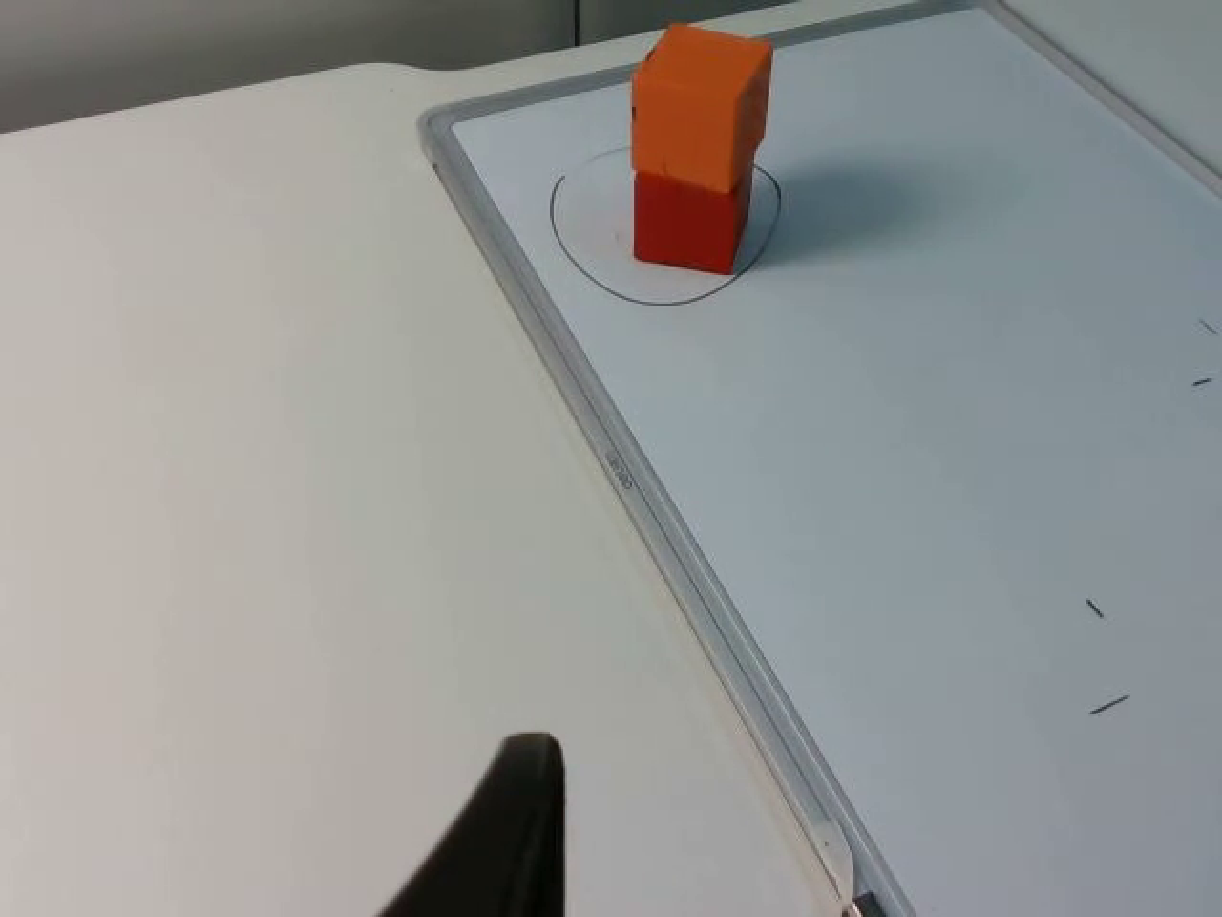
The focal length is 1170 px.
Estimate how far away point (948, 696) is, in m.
0.434
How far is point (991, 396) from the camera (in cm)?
53.4
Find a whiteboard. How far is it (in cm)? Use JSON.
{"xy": [930, 440], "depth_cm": 51.7}
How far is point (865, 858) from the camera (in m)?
0.395
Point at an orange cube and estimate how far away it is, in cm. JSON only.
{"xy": [701, 85], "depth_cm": 51.6}
